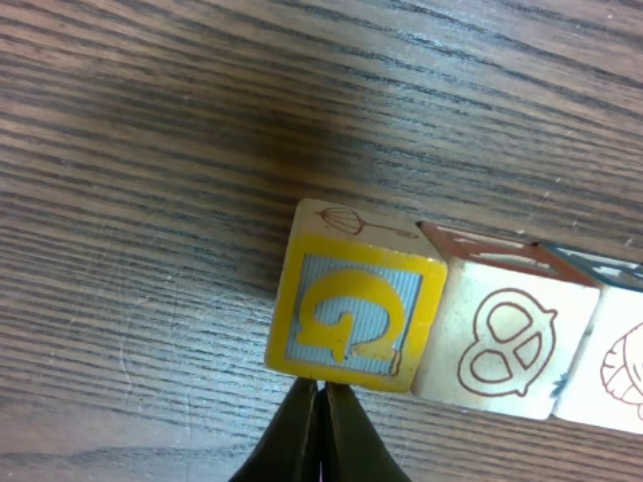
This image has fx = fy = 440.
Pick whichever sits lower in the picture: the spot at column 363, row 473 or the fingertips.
In the picture, the spot at column 363, row 473 appears lower than the fingertips.
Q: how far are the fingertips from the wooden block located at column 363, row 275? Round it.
Distance is 3 cm.
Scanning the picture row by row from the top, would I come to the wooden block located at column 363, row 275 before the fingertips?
Yes.
